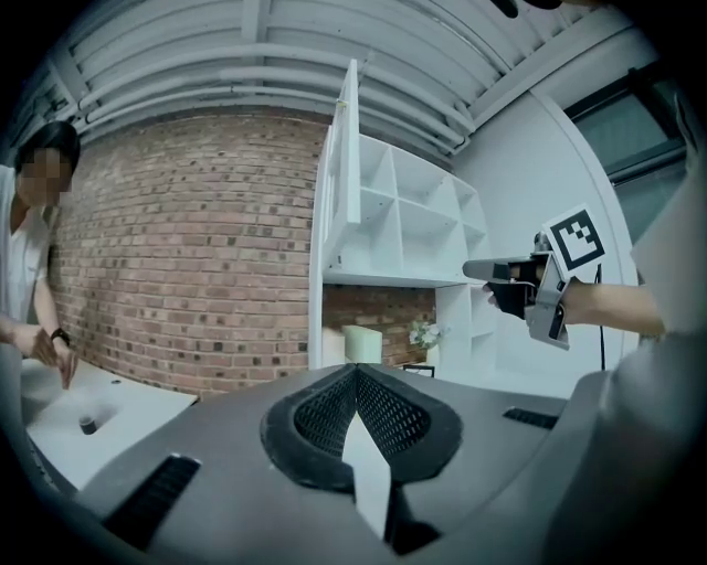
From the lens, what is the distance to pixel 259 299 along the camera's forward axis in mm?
669

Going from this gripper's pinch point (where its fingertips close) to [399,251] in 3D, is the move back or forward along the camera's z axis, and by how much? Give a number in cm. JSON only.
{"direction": "forward", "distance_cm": 47.8}

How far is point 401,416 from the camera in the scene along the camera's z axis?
65 mm

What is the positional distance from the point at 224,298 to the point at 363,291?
65.0cm

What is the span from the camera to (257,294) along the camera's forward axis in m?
0.670

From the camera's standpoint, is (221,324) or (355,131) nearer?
(355,131)

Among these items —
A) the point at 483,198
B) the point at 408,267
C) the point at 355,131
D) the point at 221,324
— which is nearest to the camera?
the point at 355,131

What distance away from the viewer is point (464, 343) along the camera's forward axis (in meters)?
0.704

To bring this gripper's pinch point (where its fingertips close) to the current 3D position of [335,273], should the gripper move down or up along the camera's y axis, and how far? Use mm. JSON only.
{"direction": "up", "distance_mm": 77}

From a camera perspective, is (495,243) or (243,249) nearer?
(243,249)

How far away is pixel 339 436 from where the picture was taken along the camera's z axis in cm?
8.0

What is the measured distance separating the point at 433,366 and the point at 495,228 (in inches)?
44.77

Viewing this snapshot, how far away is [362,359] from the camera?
18.43 inches

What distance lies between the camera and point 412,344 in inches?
36.20

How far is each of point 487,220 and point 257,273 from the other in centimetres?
162.7

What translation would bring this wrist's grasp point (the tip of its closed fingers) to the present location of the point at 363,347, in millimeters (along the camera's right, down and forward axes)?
(18, 141, 363)

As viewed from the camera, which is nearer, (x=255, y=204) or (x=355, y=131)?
(x=355, y=131)

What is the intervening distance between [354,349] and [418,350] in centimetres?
59.5

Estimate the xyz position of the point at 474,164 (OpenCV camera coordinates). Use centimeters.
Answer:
(109.9, -107.6, 116.6)

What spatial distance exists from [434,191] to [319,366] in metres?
1.100

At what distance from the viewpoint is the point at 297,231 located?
2.523 ft

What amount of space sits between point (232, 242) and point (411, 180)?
101.3cm

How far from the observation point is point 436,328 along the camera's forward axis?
0.759 meters

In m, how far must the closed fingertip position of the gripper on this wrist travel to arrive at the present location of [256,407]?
0.074

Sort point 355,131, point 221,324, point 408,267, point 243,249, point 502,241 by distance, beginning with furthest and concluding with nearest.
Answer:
point 502,241, point 408,267, point 243,249, point 221,324, point 355,131

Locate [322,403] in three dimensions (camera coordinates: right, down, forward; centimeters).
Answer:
(-1.6, 6.0, 7.1)

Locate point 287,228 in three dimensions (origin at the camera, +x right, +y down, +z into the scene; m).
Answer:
(-0.323, -0.251, 0.753)
